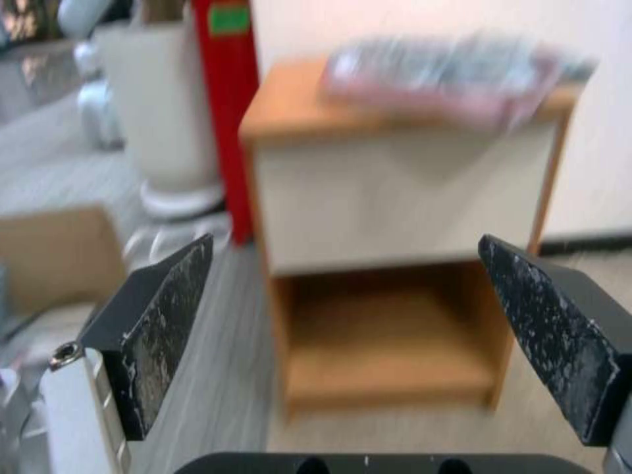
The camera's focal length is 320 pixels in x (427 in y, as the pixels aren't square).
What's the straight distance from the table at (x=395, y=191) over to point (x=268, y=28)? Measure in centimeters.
41.5 centimeters

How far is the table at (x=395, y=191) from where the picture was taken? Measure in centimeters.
40.4 centimeters

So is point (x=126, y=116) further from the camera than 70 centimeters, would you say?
yes

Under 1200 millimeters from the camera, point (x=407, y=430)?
yes

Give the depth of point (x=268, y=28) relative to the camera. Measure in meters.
0.648 meters

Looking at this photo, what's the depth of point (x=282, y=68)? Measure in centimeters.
58.5 centimeters

